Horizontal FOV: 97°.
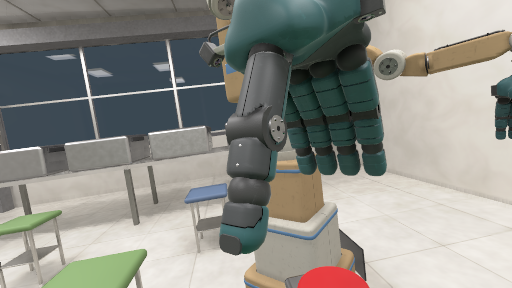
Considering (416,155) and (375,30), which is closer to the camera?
(416,155)

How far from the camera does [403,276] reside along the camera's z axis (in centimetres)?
138.5

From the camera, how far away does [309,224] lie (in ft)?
2.409

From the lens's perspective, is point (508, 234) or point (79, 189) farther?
point (79, 189)

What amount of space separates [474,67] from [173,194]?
4.347 meters

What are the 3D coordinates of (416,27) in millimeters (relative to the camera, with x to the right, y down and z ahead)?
(1954, -1418, 2785)

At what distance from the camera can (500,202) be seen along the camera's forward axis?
7.079ft

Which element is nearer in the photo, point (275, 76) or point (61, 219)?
point (275, 76)

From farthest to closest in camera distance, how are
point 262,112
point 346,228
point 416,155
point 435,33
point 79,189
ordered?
point 79,189 → point 416,155 → point 435,33 → point 346,228 → point 262,112

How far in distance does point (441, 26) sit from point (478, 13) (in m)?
0.367

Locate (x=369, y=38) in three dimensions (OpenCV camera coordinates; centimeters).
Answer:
(10.0, -9.3, 20.2)

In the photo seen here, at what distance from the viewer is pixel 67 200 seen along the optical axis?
470.6 centimetres

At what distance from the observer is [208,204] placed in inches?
127.66

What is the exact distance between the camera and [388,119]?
348.1cm

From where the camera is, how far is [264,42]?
166 millimetres

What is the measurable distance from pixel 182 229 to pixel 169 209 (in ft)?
2.819

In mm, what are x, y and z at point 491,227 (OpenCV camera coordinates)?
(1825, 647, 1773)

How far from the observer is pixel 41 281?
5.940ft

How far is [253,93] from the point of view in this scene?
154 millimetres

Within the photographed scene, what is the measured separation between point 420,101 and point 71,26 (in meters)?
5.936

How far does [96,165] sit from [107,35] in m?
2.996

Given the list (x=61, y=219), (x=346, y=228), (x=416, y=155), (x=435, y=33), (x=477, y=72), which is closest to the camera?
(x=346, y=228)

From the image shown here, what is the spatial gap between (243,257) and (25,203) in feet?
11.861
